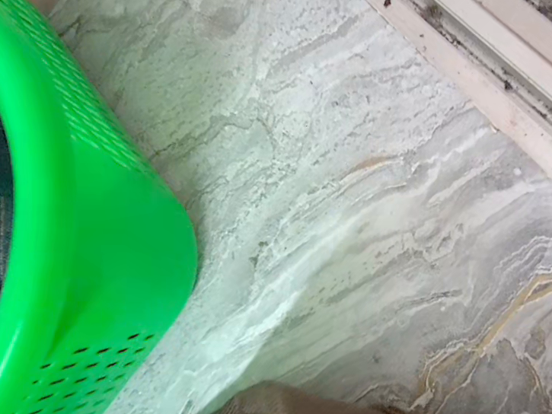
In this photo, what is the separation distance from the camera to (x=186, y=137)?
26.0 cm

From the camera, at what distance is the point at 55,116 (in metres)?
0.16

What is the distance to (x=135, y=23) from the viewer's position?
0.957 ft

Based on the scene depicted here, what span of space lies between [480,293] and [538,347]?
0.03 meters

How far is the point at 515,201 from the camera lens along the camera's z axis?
0.17 m

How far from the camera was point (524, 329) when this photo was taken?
157 mm

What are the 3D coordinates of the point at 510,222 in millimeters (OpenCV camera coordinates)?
(81, 5, 166)

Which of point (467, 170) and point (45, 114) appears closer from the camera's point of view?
point (45, 114)

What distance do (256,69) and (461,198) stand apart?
0.365 feet

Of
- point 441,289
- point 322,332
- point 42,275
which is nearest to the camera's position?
point 42,275

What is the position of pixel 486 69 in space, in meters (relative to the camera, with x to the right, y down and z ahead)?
(0.088, -0.054, 0.205)

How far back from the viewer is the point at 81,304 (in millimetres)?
177

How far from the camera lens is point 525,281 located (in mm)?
159

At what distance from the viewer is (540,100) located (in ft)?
0.62

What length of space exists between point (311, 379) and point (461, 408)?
0.06 metres

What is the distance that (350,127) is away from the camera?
21.1 centimetres

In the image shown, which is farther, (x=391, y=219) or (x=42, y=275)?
(x=391, y=219)

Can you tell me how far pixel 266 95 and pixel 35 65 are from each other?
0.10 m

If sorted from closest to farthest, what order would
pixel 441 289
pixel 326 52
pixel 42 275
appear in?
pixel 42 275 < pixel 441 289 < pixel 326 52

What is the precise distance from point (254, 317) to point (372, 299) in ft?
0.18

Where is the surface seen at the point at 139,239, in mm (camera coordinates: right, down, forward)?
(-46, 12, 203)

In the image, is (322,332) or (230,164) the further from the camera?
(230,164)

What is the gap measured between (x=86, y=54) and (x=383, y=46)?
169 mm
